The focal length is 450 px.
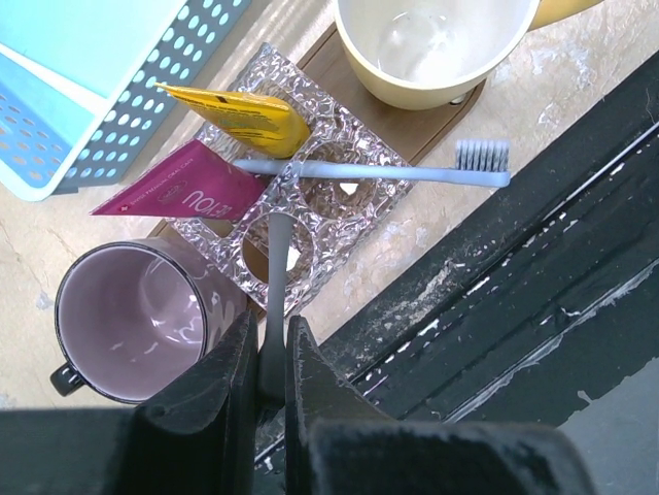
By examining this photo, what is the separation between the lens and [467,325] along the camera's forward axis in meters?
0.320

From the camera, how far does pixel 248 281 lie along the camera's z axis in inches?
8.79

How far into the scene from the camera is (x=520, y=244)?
1.026 feet

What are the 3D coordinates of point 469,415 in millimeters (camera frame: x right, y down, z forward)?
(99, 120, 324)

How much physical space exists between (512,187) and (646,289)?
4.18 inches

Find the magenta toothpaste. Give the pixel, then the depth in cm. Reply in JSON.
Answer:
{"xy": [177, 191], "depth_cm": 17.0}

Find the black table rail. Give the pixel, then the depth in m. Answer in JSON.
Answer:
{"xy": [556, 227], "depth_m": 0.307}

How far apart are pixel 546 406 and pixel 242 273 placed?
236 millimetres

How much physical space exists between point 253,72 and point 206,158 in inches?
2.82

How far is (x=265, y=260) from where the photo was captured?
0.223 metres

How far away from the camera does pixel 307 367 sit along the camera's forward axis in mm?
95

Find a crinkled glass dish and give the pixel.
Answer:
(350, 139)

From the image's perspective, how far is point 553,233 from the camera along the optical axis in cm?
30.7

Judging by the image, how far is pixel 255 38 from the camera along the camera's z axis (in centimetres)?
31.3

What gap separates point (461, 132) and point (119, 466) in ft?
1.017

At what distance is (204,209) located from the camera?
0.667ft

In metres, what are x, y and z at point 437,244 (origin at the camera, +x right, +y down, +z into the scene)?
(0.076, -0.002, 0.322)

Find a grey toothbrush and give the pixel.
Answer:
[276, 263]

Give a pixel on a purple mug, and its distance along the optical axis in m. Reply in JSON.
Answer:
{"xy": [126, 322], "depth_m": 0.282}

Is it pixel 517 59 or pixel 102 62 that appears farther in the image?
pixel 102 62

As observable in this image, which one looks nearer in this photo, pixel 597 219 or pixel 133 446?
pixel 133 446

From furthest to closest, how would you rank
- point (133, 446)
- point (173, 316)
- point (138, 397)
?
point (173, 316) → point (138, 397) → point (133, 446)

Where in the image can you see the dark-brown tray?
[443, 111]
